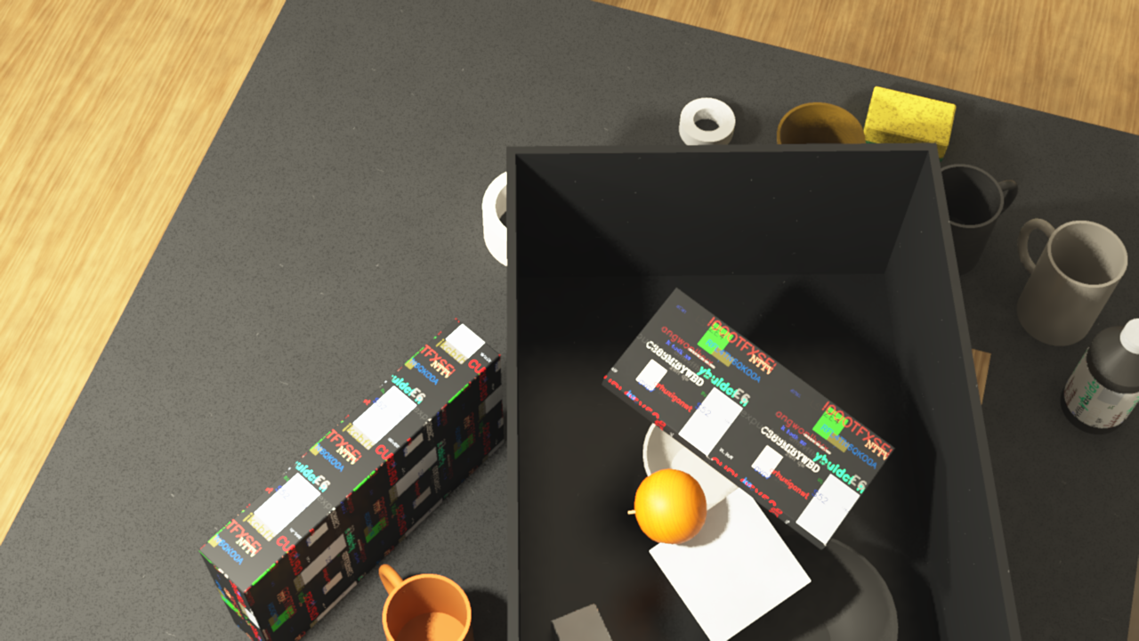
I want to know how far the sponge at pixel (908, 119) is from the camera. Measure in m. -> roughly 1.72 meters
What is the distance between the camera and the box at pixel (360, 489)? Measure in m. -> roughly 1.34 meters
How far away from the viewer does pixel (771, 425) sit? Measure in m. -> roughly 1.40 meters
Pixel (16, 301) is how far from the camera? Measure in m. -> roughly 2.56 meters
